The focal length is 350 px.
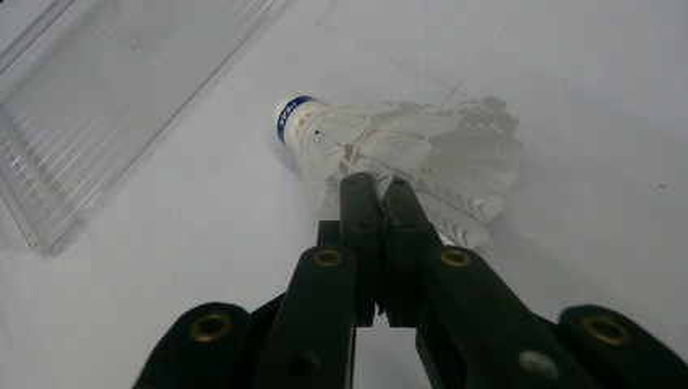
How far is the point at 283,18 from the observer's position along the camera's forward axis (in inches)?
8.29

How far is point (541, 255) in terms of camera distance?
5.12 inches

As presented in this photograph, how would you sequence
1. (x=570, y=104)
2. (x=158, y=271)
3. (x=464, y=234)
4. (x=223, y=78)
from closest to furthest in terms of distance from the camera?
1. (x=464, y=234)
2. (x=570, y=104)
3. (x=158, y=271)
4. (x=223, y=78)

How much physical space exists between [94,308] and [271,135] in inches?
4.93

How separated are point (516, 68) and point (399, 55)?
55mm

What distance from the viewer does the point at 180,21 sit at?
0.233 metres

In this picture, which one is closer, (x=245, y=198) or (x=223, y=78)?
(x=245, y=198)

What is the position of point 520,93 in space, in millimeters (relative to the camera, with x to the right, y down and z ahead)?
(77, -44, 154)

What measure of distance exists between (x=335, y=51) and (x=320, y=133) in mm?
93

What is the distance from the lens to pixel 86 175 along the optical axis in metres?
0.209

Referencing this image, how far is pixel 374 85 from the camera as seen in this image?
17.6cm

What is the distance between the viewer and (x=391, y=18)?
0.188 meters

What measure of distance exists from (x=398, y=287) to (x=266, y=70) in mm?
161

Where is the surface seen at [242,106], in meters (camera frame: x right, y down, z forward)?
(-0.056, -0.049, 0.195)

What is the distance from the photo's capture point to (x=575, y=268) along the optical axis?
0.126m

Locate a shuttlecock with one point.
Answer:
[406,153]

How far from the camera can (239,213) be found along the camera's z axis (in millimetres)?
172

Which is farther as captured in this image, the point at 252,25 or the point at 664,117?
the point at 252,25
